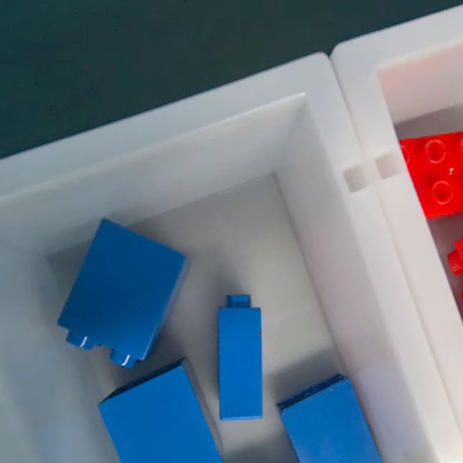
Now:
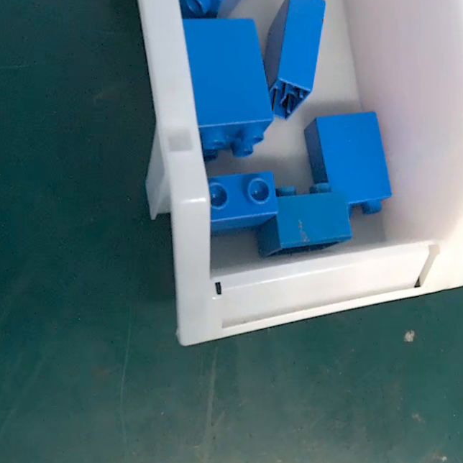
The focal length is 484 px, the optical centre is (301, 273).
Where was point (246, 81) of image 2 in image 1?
[185, 440]
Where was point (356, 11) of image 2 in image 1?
[309, 260]
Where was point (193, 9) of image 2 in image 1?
[120, 361]
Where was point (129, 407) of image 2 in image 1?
out of view
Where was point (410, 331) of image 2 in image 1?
out of view
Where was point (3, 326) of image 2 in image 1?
out of view
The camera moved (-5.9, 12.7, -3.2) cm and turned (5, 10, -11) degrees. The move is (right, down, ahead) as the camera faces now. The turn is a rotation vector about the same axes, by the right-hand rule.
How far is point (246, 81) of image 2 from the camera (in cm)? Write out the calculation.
Same point in image 1: (185, 440)
Lens distortion: small, but non-square pixels can throw off triangulation
Depth ≈ 18.8 cm
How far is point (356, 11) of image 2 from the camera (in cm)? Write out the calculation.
Same point in image 1: (309, 260)
Lens distortion: small, but non-square pixels can throw off triangulation
Depth ≈ 23.1 cm
